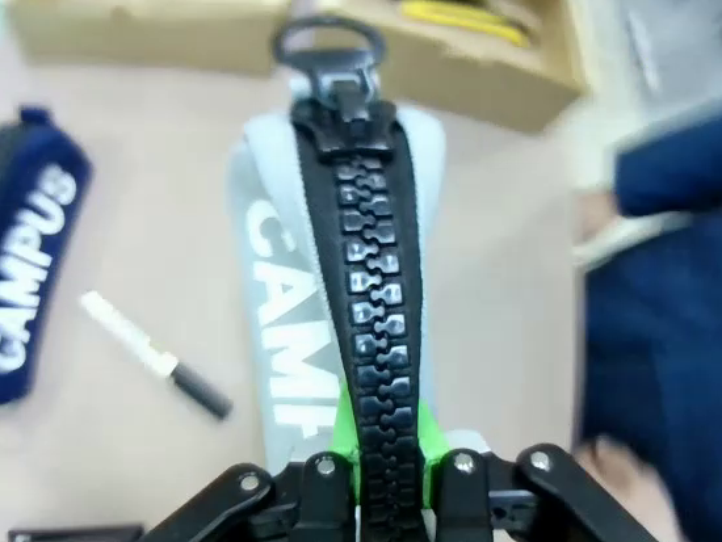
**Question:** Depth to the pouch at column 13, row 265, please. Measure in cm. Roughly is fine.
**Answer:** 27 centimeters.

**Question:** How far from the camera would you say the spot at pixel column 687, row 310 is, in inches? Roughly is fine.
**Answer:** 14 inches.

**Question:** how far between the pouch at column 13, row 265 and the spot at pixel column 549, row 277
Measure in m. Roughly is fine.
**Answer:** 0.43 meters.

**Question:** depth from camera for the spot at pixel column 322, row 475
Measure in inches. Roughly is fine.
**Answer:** 4 inches.

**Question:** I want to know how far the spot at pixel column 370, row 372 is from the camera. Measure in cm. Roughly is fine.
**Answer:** 11 centimeters.

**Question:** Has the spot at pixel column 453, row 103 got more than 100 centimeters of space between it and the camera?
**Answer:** No.

